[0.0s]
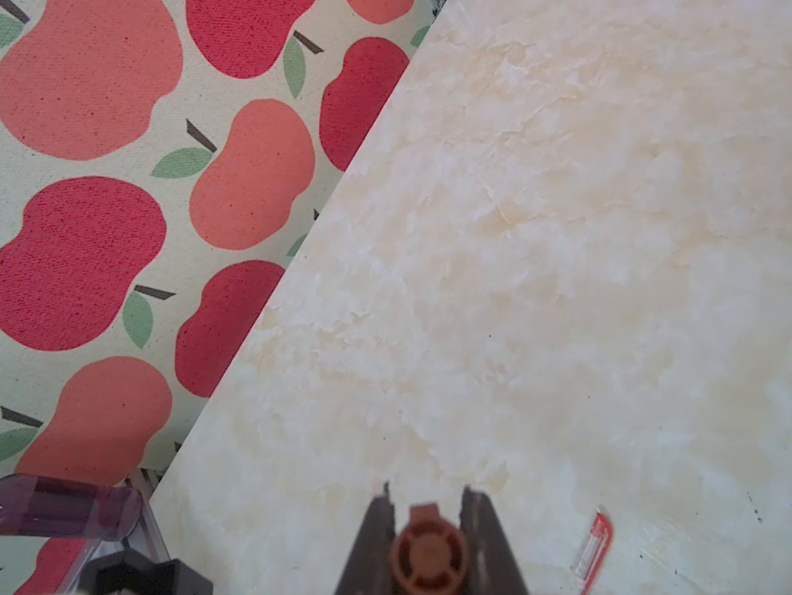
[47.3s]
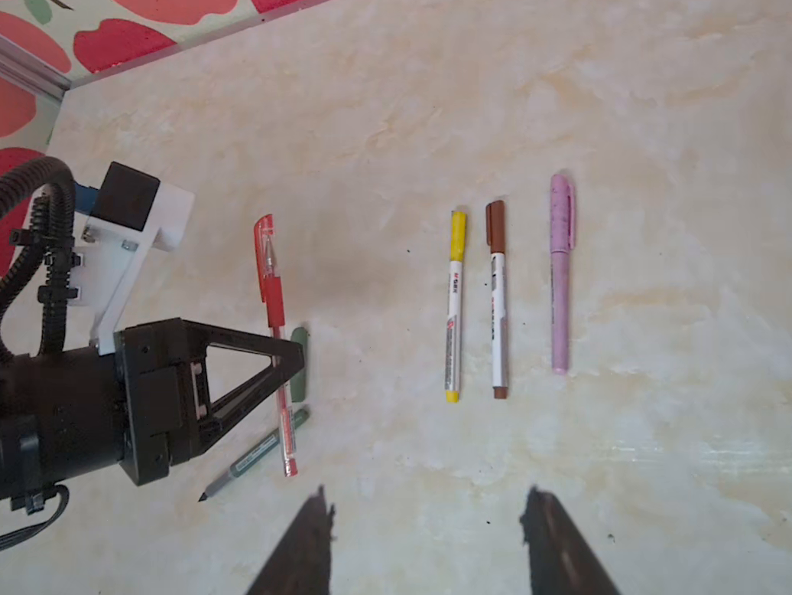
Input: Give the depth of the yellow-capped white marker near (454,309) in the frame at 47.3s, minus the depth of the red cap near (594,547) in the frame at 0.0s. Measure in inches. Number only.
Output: 3.1
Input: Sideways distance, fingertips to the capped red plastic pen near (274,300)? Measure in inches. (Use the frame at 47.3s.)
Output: 3.6 to the left
